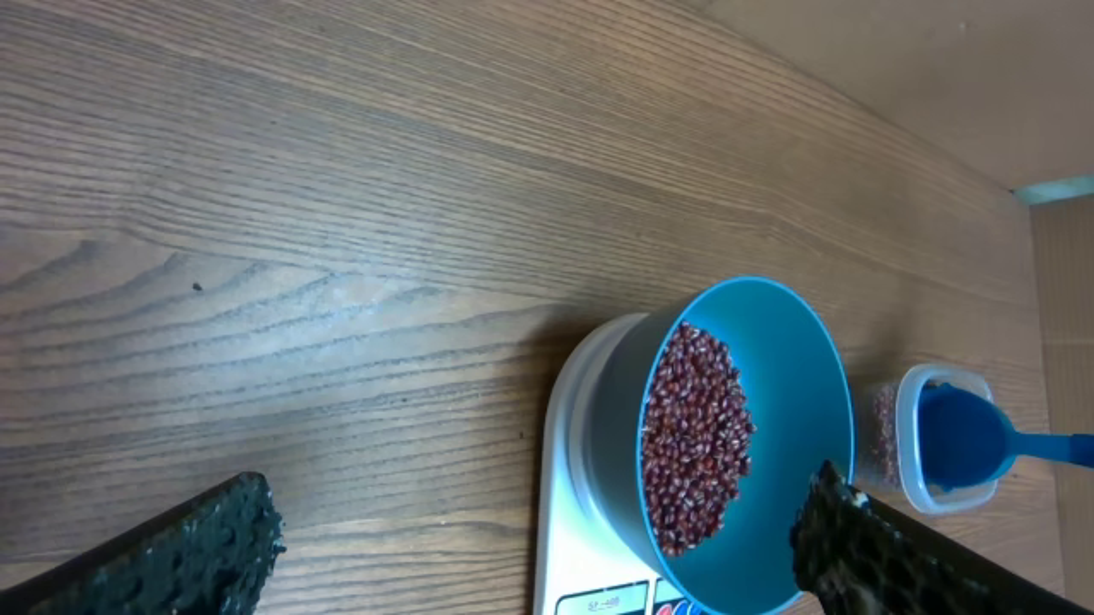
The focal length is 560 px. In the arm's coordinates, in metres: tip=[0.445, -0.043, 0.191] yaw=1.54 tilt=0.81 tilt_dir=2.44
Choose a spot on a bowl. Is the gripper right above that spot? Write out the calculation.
Bowl: pixel (730, 574)
Going straight down, the gripper lands at: (312, 430)
Gap right in the picture ≈ 0.203 m
Gap up in the picture ≈ -0.078 m
Picture right, in the arm's axes = (cos(yaw), sin(yaw)) = (cos(1.54), sin(1.54)) = (0.031, 1.000)
Picture up, in the arm's axes = (-sin(yaw), cos(yaw)) = (-1.000, 0.031)
Move = gap right · picture right + gap up · picture up = 0.203 · (0.031, 1.000) + (-0.078) · (-1.000, 0.031) = (0.084, 0.201) m
Target = tip + move = (0.445, -0.043) + (0.084, 0.201) = (0.529, 0.158) m
Length of the move = √(0.084² + 0.201²) = 0.218 m
Lined up (within 0.02 m)? 0.218 ≥ 0.02, so no
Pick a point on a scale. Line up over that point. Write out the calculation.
Scale: pixel (594, 579)
Going straight down, the gripper lands at: (312, 430)
Gap right in the picture ≈ 0.151 m
Gap up in the picture ≈ -0.085 m
Picture right, in the arm's axes = (cos(yaw), sin(yaw)) = (cos(1.54), sin(1.54)) = (0.031, 1.000)
Picture up, in the arm's axes = (-sin(yaw), cos(yaw)) = (-1.000, 0.031)
Move = gap right · picture right + gap up · picture up = 0.151 · (0.031, 1.000) + (-0.085) · (-1.000, 0.031) = (0.090, 0.148) m
Target = tip + move = (0.445, -0.043) + (0.090, 0.148) = (0.535, 0.105) m
Length of the move = √(0.090² + 0.148²) = 0.173 m
Already lined up (within 0.02 m)? 0.173 ≥ 0.02, so no
